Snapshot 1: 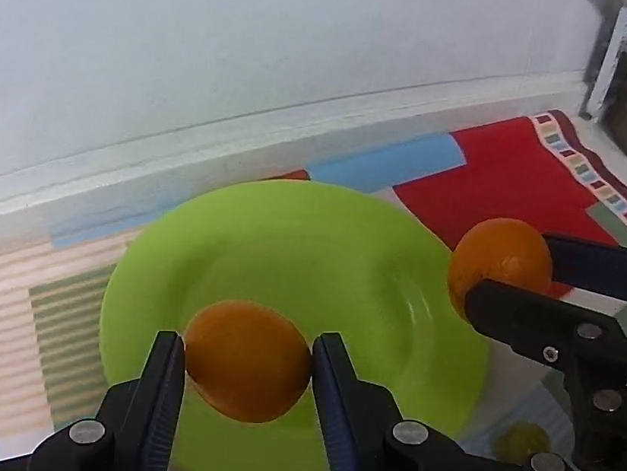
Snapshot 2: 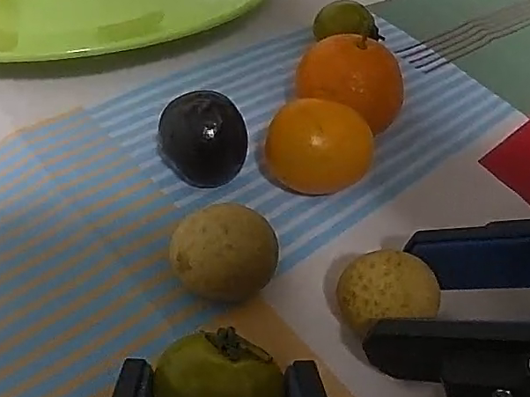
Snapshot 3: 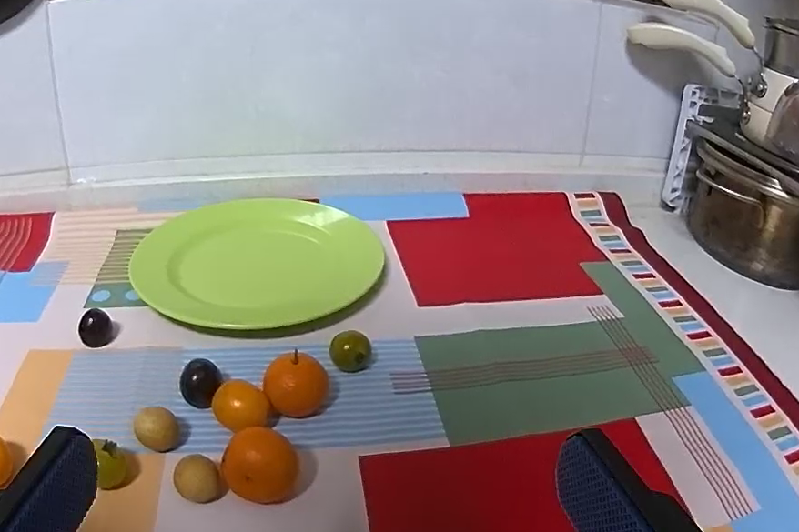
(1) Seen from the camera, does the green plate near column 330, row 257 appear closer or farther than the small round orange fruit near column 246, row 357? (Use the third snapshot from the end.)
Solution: Farther.
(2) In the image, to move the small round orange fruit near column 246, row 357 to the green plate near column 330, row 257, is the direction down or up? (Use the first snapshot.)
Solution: Up.
